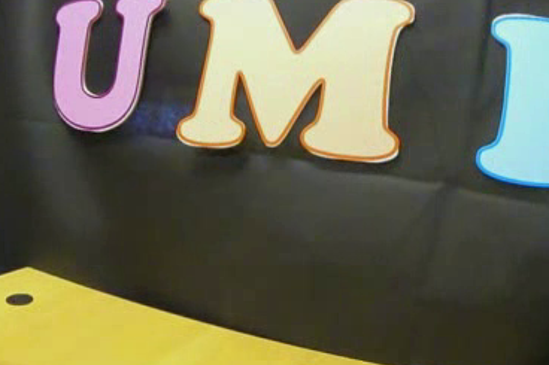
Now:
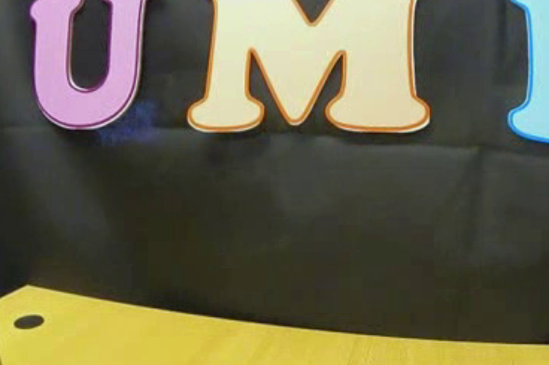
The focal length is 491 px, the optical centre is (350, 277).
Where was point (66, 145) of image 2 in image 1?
[75, 143]
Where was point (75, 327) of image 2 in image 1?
[58, 309]
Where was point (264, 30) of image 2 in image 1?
[253, 54]
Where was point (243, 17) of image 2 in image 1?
[236, 40]
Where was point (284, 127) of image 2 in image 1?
[261, 148]
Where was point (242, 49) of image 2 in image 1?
[231, 71]
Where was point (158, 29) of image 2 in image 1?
[161, 45]
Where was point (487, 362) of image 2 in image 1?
out of view
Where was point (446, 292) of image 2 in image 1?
[398, 320]
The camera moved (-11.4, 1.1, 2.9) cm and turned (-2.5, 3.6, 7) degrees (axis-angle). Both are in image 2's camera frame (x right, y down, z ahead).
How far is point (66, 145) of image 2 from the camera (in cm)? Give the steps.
Same point in image 1: (75, 143)
Lens distortion: too large to triangulate
Depth ≈ 72.0 cm
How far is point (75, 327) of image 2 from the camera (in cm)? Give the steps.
Same point in image 1: (58, 309)
Lens distortion: too large to triangulate
Depth ≈ 70.4 cm
